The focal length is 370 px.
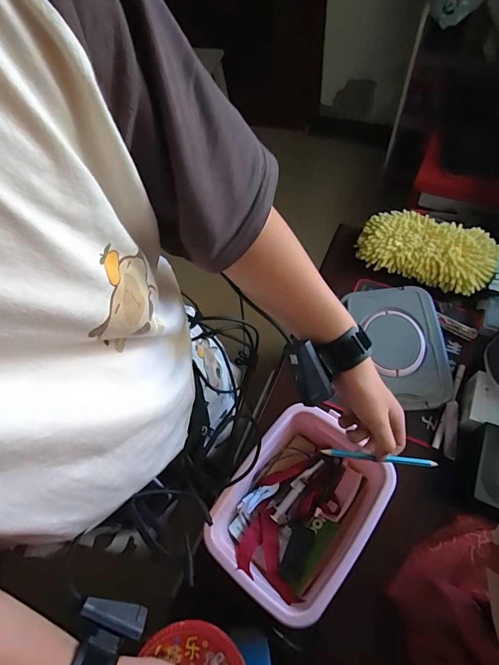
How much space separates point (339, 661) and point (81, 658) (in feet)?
1.492

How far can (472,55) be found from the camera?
1229 mm

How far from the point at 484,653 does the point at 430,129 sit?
5.708 ft

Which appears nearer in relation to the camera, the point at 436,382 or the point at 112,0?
the point at 112,0

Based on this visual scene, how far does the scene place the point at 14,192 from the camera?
0.534ft

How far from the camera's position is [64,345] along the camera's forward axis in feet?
0.838

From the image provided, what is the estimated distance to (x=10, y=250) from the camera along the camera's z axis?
0.569 feet

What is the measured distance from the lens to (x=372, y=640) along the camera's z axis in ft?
1.993

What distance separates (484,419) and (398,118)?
1.564m

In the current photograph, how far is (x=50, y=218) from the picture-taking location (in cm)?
18.3

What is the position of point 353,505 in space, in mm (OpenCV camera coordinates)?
(161, 267, 575)

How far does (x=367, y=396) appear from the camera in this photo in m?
0.395

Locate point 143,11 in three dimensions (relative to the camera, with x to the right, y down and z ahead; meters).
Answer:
(-0.049, -0.148, 0.172)

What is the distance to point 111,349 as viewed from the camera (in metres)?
0.307

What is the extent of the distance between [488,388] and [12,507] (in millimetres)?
656

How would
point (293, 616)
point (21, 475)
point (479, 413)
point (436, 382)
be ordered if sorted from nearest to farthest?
point (21, 475) < point (293, 616) < point (479, 413) < point (436, 382)

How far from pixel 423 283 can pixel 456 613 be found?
0.549 m

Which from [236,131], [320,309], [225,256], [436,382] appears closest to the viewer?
[236,131]

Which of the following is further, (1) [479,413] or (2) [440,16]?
(2) [440,16]

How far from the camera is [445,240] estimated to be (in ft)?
2.433

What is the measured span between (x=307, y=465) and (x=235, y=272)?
356 mm

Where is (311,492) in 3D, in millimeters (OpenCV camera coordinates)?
(96, 248, 576)

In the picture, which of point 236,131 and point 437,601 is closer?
point 236,131
